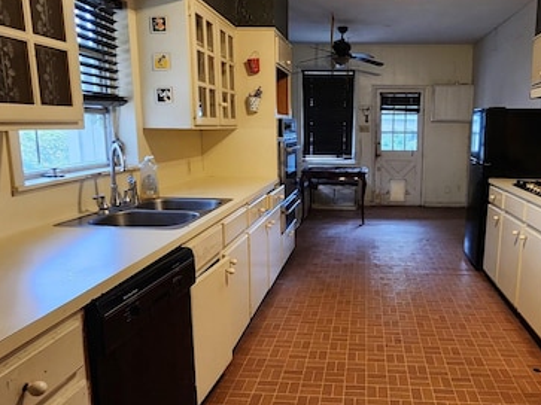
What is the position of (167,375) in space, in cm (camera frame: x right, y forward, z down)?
(-36, 163, 63)

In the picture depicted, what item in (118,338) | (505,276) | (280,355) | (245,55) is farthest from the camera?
(245,55)

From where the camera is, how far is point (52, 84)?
1.53 meters

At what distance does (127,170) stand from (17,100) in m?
1.24

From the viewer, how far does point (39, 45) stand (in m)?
1.47

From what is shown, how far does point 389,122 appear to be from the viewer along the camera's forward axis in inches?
276

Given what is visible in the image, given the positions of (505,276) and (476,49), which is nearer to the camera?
(505,276)

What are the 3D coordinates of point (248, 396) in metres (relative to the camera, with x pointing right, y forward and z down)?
(-0.10, 2.19, 0.97)

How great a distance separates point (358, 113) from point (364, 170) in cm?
137

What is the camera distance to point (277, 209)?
3.54 metres

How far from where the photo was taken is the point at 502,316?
9.59 feet

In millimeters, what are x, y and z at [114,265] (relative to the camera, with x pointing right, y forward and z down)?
(-469, 1397, 194)

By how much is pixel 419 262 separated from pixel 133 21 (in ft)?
10.4

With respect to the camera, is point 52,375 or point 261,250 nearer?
point 52,375

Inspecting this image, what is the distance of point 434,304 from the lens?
3.18m

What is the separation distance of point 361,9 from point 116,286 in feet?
14.9

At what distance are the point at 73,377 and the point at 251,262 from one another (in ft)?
5.32

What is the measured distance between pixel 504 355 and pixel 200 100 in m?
2.43

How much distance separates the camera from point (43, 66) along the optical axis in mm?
1494

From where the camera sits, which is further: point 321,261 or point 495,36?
point 495,36

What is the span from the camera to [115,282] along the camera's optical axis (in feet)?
4.35

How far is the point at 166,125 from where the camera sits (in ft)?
8.98

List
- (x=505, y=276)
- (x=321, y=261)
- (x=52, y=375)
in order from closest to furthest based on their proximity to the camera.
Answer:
(x=52, y=375), (x=505, y=276), (x=321, y=261)
